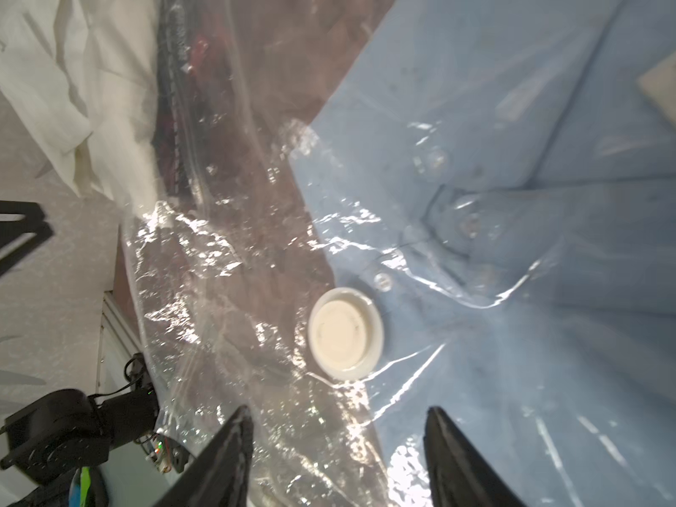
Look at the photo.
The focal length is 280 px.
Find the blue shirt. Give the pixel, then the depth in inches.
(599, 307), 5.1 inches

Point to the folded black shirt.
There isn't a folded black shirt in this view.

